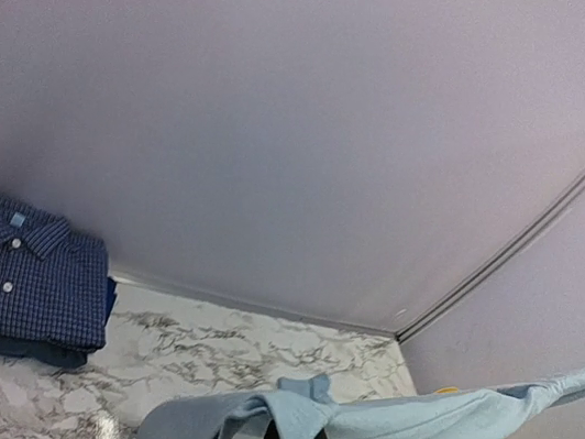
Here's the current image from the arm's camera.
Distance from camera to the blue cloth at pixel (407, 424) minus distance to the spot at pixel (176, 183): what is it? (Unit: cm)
-44.6
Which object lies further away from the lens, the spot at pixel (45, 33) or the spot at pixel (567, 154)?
spot at pixel (567, 154)
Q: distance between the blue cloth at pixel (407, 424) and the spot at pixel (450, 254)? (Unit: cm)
81.3
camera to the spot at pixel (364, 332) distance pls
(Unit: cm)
97.3
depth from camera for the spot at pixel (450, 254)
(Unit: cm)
85.6
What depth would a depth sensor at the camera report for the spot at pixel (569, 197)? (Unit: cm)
78.3
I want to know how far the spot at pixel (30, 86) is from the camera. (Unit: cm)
39.8
